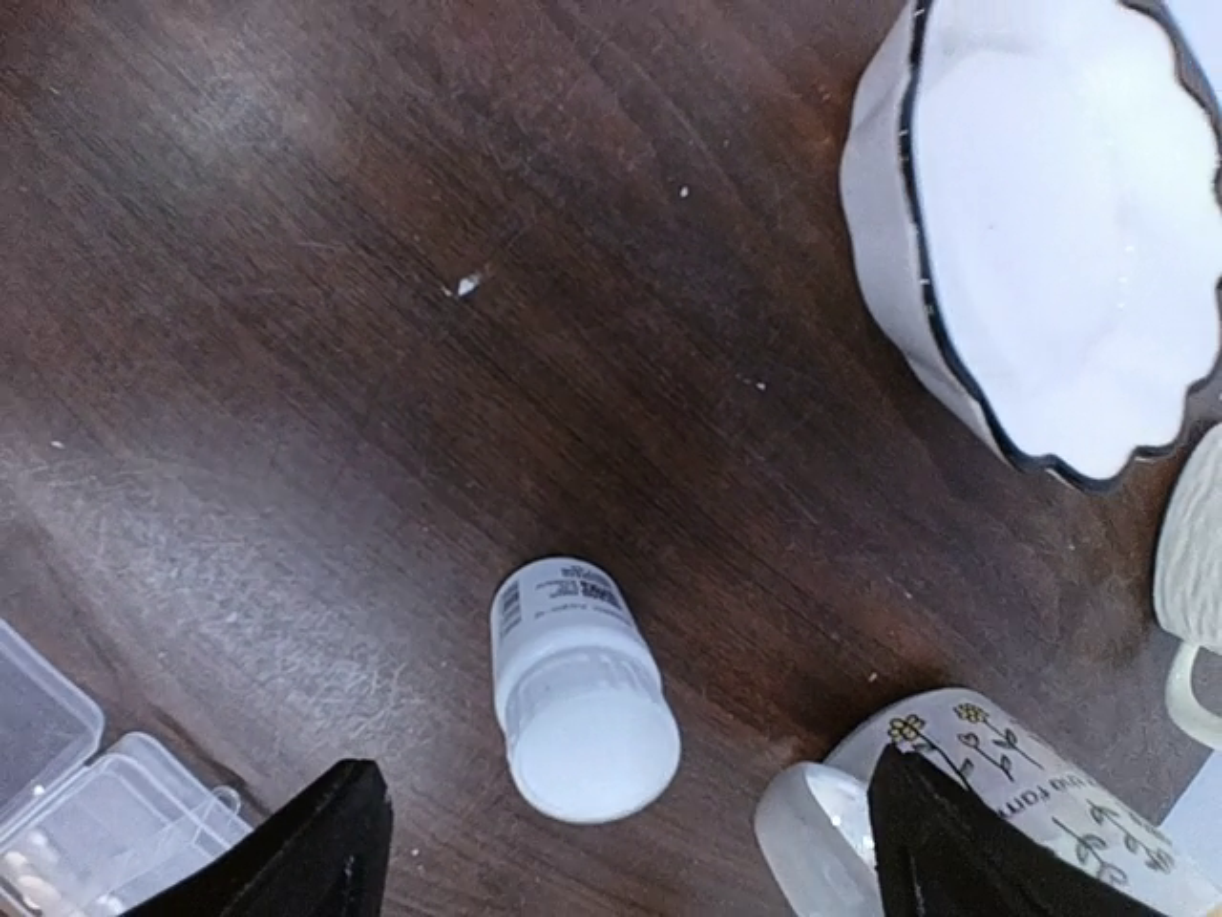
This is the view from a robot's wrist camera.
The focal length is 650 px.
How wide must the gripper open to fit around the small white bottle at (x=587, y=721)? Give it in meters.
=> Roughly 0.030 m.
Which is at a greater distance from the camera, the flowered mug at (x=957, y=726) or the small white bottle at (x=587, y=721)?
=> The flowered mug.
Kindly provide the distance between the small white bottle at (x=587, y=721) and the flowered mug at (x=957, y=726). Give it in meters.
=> Roughly 0.125 m.
